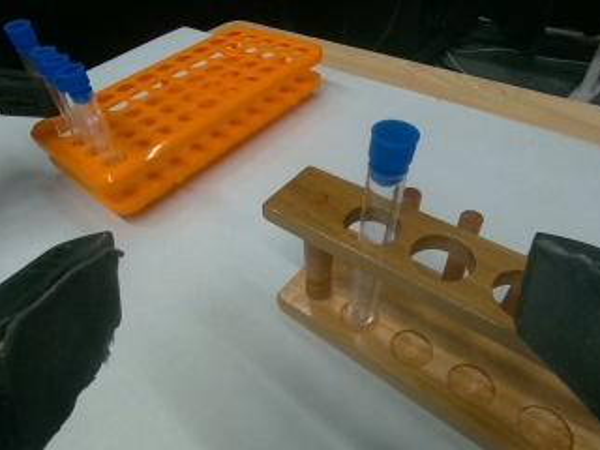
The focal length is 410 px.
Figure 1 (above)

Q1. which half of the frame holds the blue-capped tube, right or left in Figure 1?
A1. left

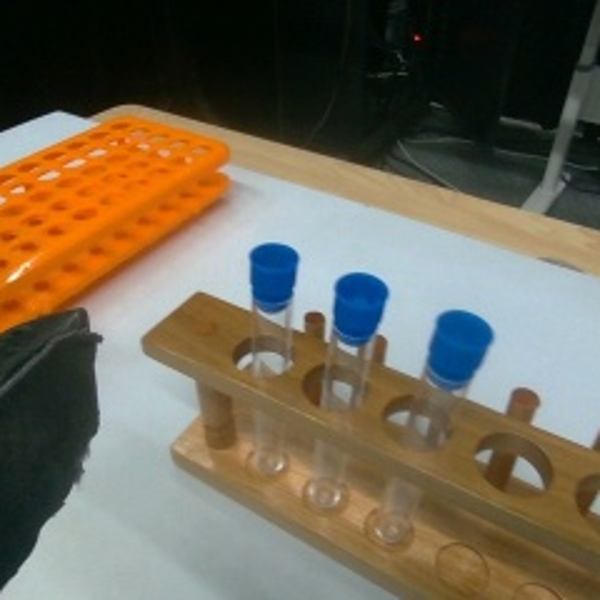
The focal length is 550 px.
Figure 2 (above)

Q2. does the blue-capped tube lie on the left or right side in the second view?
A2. right

